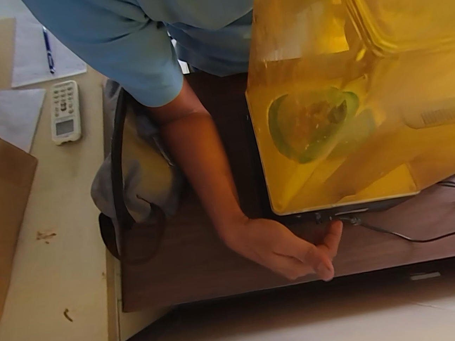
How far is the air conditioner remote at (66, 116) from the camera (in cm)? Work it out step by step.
Edge pixels: (63, 81), (67, 142)
Physical span across the view ~ 11.5 cm
Span in pixels = sqrt((67 - 63)**2 + (142 - 81)**2) = 61 px
Focal length ~ 250 px
Depth = focal length * physical span / span in pixels = 250 * 11.5 / 61 = 47.1 cm
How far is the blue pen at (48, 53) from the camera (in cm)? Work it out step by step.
Edge pixels: (43, 26), (53, 74)
Physical span across the view ~ 10.5 cm
Span in pixels = sqrt((53 - 43)**2 + (74 - 26)**2) = 49 px
Depth = focal length * physical span / span in pixels = 250 * 10.5 / 49 = 53.6 cm
